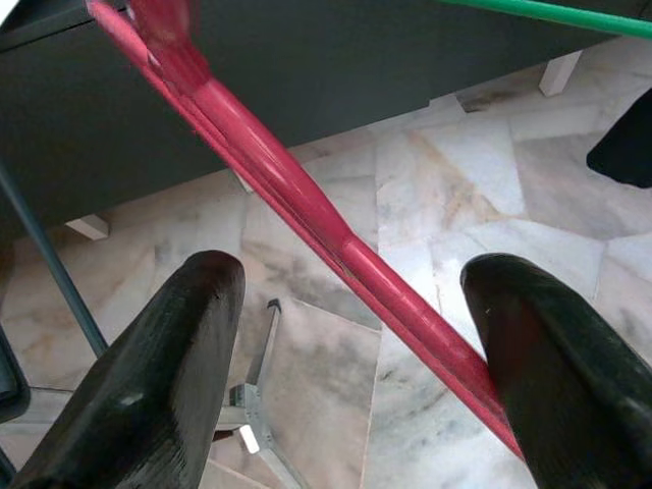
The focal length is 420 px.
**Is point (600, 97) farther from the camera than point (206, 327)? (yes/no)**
Yes

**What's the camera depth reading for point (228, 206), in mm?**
Roughly 968 mm

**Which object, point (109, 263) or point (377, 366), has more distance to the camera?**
Point (109, 263)

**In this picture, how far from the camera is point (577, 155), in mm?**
Roughly 890 mm

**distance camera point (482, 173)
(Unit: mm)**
Roughly 906 mm

